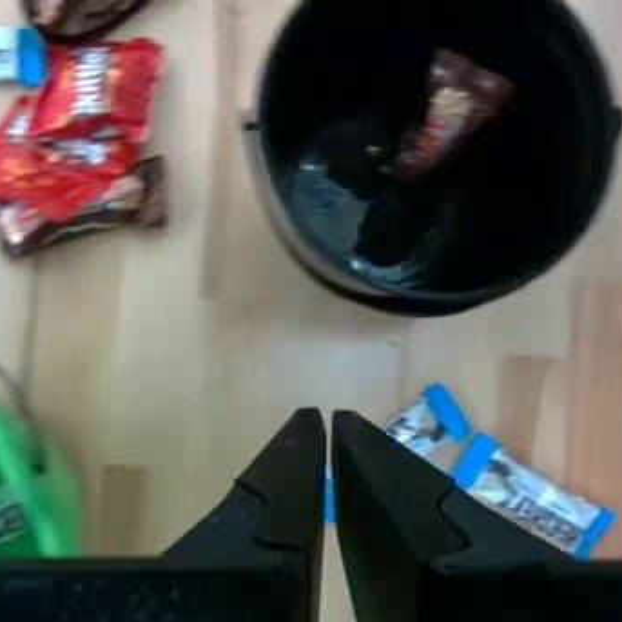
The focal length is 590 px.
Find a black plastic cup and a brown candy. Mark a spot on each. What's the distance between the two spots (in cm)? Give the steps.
Black plastic cup: pixel (461, 234), depth: about 34.2 cm
Brown candy: pixel (131, 205), depth: about 31.6 cm
Gap across the image: about 18.6 cm
Depth gap = 34.2 - 31.6 = 2.6 cm
Total distance = sqrt(gap across the image^2 + depth gap^2) = sqrt(18.6^2 + 2.6^2) = 18.8 cm
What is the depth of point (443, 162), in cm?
31.3
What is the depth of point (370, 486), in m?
0.076
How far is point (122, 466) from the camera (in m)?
0.324
